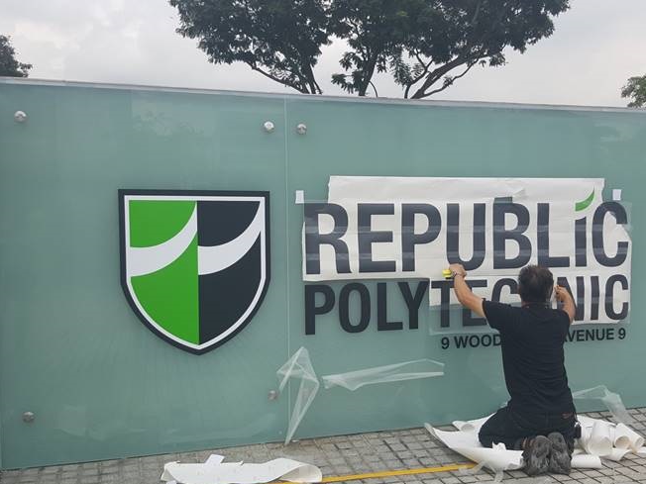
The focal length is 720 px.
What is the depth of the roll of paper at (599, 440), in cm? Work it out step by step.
Edge pixels: (600, 419), (600, 457)
Physical size ≈ 28.6 cm
Size in pixels = 457 − 419 = 38 px
Depth = focal length × physical size ÷ size in pixels = 720 × 28.6 ÷ 38 = 541.9 cm
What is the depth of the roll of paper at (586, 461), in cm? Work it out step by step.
Edge pixels: (571, 461), (602, 462)
Physical size ≈ 22.9 cm
Size in pixels = √((602 − 571)² + (462 − 461)²) = 31 px
Depth = focal length × physical size ÷ size in pixels = 720 × 22.9 ÷ 31 = 531.9 cm
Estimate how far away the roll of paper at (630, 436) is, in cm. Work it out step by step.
Edge pixels: (614, 435), (645, 448)
Physical size ≈ 26.9 cm
Size in pixels = √((645 − 614)² + (448 − 435)²) = 34 px
Depth = focal length × physical size ÷ size in pixels = 720 × 26.9 ÷ 34 = 569.6 cm
